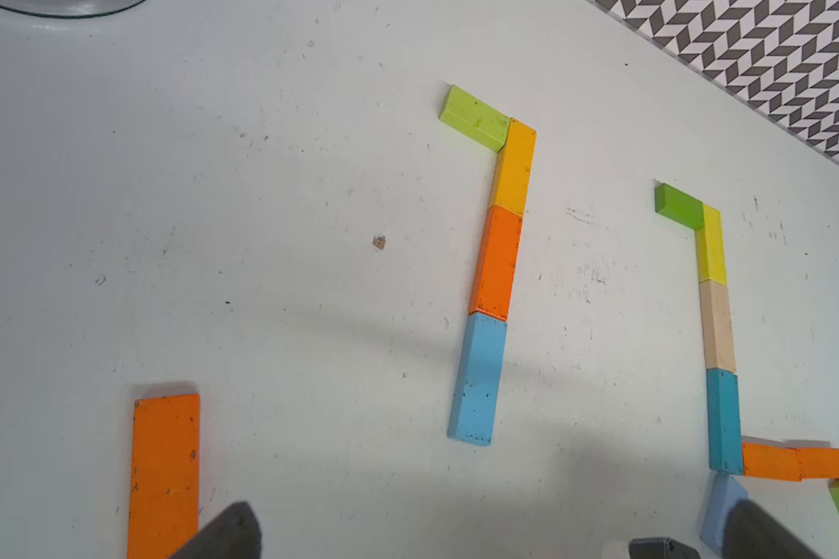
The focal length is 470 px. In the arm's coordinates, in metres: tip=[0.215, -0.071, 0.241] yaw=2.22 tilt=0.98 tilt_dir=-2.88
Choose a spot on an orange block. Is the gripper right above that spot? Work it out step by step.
Orange block: at (166, 418)
Going straight down, the gripper lands at: (283, 479)
Offset right in the image: about -0.065 m
Offset up in the image: about 0.029 m
Image right, in the arm's axes = (cos(yaw), sin(yaw)) = (cos(2.22), sin(2.22)) = (-0.605, 0.797)
Image up, in the arm's axes = (-sin(yaw), cos(yaw)) = (-0.797, -0.605)
Move = offset right * image right + offset up * image up = -0.065 * (-0.605, 0.797) + 0.029 * (-0.797, -0.605) = (0.016, -0.069) m
Target = tip + move = (0.215, -0.071) + (0.016, -0.069) = (0.231, -0.140) m
Distance to move = sqrt(0.016^2 + (-0.069)^2) = 0.071 m
Lined up (within 0.02 m)? 0.071 >= 0.02, so no
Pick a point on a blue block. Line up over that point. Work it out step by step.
Blue block: at (483, 343)
Going straight down, the gripper lands at: (283, 479)
Offset right in the image: about 0.128 m
Offset up in the image: about 0.084 m
Image right, in the arm's axes = (cos(yaw), sin(yaw)) = (cos(2.22), sin(2.22)) = (-0.605, 0.797)
Image up, in the arm's axes = (-sin(yaw), cos(yaw)) = (-0.797, -0.605)
Move = offset right * image right + offset up * image up = 0.128 * (-0.605, 0.797) + 0.084 * (-0.797, -0.605) = (-0.144, 0.051) m
Target = tip + move = (0.215, -0.071) + (-0.144, 0.051) = (0.071, -0.020) m
Distance to move = sqrt((-0.144)^2 + 0.051^2) = 0.153 m
Lined up before moving (within 0.02 m)? 0.153 >= 0.02, so no
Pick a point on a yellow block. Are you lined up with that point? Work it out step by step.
Yellow block: at (516, 156)
Going straight down, the gripper lands at: (283, 479)
Offset right in the image: about 0.163 m
Offset up in the image: about 0.244 m
Image right, in the arm's axes = (cos(yaw), sin(yaw)) = (cos(2.22), sin(2.22)) = (-0.605, 0.797)
Image up, in the arm's axes = (-sin(yaw), cos(yaw)) = (-0.797, -0.605)
Move = offset right * image right + offset up * image up = 0.163 * (-0.605, 0.797) + 0.244 * (-0.797, -0.605) = (-0.293, -0.018) m
Target = tip + move = (0.215, -0.071) + (-0.293, -0.018) = (-0.078, -0.089) m
Distance to move = sqrt((-0.293)^2 + (-0.018)^2) = 0.294 m
Lined up (within 0.02 m)? 0.294 >= 0.02, so no
